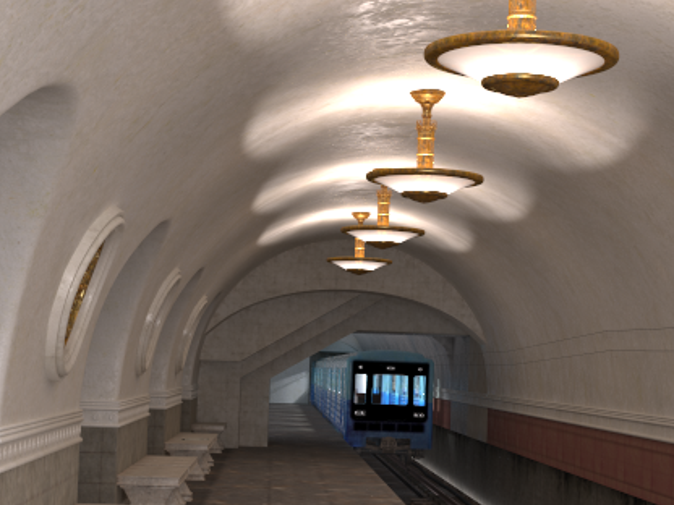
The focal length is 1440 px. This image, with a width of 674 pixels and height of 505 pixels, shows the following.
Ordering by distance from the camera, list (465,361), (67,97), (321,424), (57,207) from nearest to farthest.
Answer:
(67,97)
(57,207)
(465,361)
(321,424)

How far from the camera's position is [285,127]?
41.3ft

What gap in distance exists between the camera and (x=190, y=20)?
7.39 metres

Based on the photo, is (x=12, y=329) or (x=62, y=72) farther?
(x=12, y=329)

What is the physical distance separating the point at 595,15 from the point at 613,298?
288 inches

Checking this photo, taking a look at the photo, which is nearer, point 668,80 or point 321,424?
point 668,80

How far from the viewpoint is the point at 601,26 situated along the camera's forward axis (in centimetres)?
942

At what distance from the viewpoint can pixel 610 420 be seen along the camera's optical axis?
56.8 feet

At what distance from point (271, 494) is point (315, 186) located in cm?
391

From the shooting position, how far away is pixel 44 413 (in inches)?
372

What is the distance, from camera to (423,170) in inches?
465

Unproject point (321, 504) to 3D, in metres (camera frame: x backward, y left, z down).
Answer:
(-16.97, 0.18, 2.99)

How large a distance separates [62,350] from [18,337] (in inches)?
43.1

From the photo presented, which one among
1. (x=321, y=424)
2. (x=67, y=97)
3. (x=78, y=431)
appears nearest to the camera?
(x=67, y=97)

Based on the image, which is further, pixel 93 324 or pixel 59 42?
pixel 93 324

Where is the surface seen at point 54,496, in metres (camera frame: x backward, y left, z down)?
(-9.94, 1.96, 1.69)

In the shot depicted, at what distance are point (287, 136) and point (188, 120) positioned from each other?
11.7ft

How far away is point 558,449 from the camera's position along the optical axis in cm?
2049

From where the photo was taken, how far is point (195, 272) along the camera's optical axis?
706 inches

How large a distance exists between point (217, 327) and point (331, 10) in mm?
18809

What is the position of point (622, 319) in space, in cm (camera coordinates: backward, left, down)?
(-1604, -320, 75)

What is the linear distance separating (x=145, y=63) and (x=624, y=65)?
398 centimetres

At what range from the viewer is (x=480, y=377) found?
2859 cm
